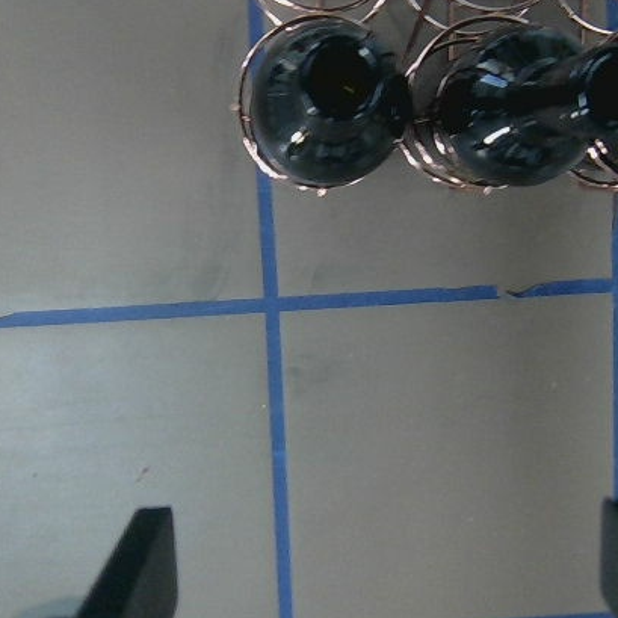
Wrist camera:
What width must the gripper clear to close on the bottle @ (330, 89)? Round it. Answer: about 7 centimetres
